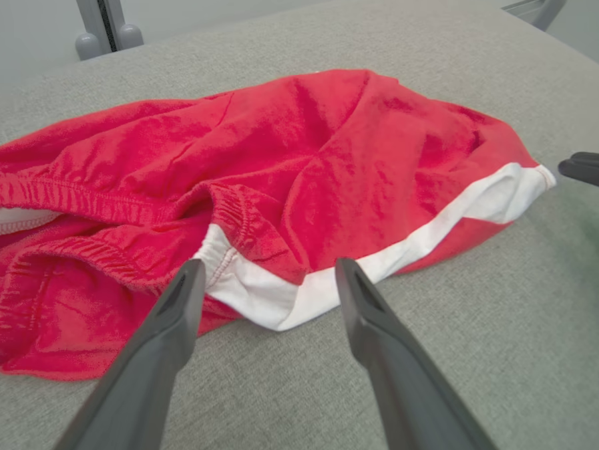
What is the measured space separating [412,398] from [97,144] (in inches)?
7.25

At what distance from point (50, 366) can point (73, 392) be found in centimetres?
1.5

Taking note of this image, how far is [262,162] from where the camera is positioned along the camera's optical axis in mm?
185

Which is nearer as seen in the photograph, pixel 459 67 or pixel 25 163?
pixel 25 163

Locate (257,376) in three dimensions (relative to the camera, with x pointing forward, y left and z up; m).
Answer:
(0.150, 0.020, -0.072)

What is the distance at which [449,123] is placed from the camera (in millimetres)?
222

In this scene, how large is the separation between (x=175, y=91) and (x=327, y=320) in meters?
0.21

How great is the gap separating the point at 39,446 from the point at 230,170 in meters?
0.15

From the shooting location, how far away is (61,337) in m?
0.13

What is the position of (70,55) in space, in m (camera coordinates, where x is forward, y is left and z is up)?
(0.521, 0.378, 0.281)

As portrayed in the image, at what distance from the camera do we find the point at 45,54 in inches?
19.49

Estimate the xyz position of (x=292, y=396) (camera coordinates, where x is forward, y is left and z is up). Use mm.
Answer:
(149, 3, -81)

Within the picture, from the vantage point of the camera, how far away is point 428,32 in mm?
409

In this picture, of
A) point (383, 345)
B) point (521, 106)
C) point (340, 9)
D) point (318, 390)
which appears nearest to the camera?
point (383, 345)

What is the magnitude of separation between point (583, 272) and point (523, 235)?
4.8 centimetres

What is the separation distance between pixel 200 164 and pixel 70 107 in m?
0.15

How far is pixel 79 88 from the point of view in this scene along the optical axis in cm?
25.8

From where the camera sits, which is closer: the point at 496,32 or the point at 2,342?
the point at 2,342

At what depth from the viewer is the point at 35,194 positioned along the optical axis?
0.14 m

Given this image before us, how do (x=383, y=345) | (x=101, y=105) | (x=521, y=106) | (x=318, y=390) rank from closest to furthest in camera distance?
1. (x=383, y=345)
2. (x=318, y=390)
3. (x=101, y=105)
4. (x=521, y=106)

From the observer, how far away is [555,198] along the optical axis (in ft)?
0.88

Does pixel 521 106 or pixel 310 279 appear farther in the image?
pixel 521 106

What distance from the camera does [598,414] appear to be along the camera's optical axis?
179 millimetres
